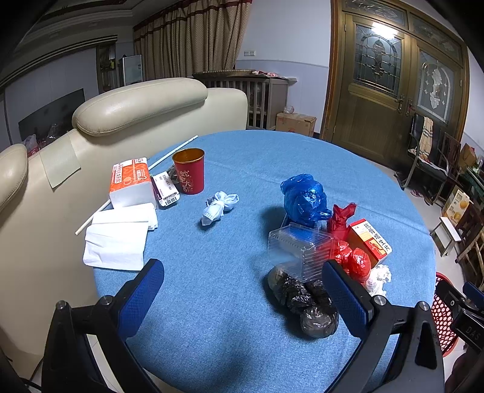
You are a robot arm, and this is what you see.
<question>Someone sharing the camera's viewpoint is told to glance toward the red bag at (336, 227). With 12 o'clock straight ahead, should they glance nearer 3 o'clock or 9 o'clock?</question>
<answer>3 o'clock</answer>
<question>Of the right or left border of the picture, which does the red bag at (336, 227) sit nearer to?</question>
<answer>right</answer>
